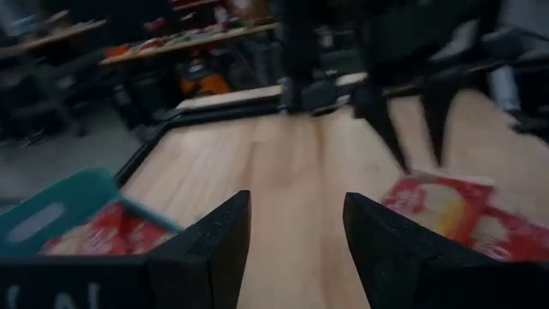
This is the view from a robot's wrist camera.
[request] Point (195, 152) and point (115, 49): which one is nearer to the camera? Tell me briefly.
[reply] Point (195, 152) and point (115, 49) differ in depth, and the closer of them is point (195, 152).
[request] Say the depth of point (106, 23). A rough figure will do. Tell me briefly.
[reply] Relative to the camera, point (106, 23) sits at a depth of 3.5 m.
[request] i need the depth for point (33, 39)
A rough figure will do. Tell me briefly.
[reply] Point (33, 39) has a depth from the camera of 3.0 m.
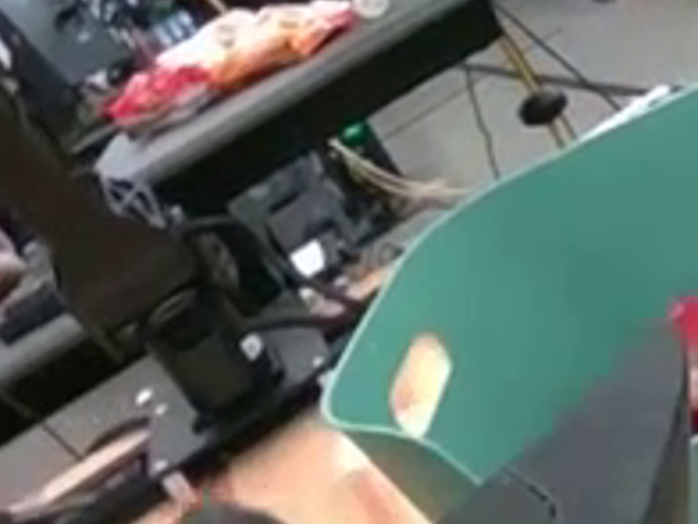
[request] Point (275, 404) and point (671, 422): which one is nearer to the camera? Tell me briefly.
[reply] Point (275, 404) and point (671, 422) differ in depth, and the closer of them is point (671, 422).
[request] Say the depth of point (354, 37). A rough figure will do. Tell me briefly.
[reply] Relative to the camera, point (354, 37) sits at a depth of 1.1 m.
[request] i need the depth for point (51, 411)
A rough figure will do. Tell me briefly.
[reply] Point (51, 411) has a depth from the camera of 1.0 m.
